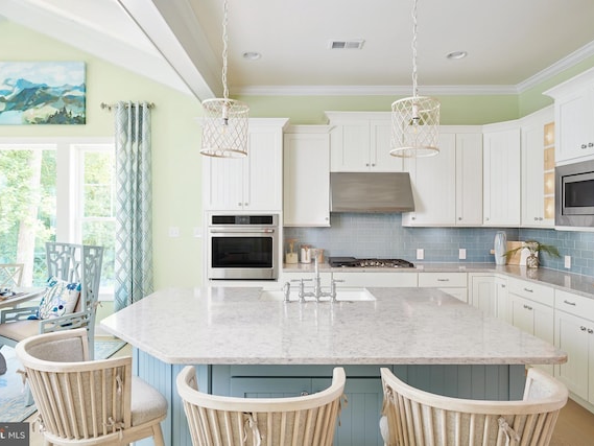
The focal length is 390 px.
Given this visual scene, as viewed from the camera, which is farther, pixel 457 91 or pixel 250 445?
pixel 457 91

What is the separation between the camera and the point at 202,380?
5.37 ft

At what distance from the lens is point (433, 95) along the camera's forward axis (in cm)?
449

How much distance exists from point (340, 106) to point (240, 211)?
1.72m

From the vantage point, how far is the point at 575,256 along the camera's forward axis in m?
3.57

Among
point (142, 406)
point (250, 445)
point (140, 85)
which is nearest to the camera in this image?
point (250, 445)

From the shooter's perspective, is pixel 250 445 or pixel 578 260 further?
pixel 578 260

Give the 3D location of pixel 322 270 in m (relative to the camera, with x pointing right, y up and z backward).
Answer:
(0.25, -0.46, -3.80)

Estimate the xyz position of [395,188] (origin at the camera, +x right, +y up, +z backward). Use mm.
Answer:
(1035, 364, -4091)

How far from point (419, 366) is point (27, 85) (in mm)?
5029

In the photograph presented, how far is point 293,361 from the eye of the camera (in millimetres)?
1370

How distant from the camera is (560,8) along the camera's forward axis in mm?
2826

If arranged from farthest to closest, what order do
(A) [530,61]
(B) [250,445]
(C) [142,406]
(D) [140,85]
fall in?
(D) [140,85] > (A) [530,61] > (C) [142,406] > (B) [250,445]

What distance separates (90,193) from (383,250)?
353cm

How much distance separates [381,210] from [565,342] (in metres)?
1.91

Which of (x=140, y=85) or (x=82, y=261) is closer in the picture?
(x=82, y=261)

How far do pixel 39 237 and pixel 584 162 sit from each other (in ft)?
18.1

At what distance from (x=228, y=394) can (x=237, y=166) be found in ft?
8.76

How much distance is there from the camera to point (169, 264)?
14.5 ft

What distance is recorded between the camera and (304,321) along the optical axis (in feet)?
6.09

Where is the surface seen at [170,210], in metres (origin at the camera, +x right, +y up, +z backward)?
(-1.46, 0.15, -4.44)

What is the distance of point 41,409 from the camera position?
1382mm

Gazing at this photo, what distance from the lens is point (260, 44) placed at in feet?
11.0
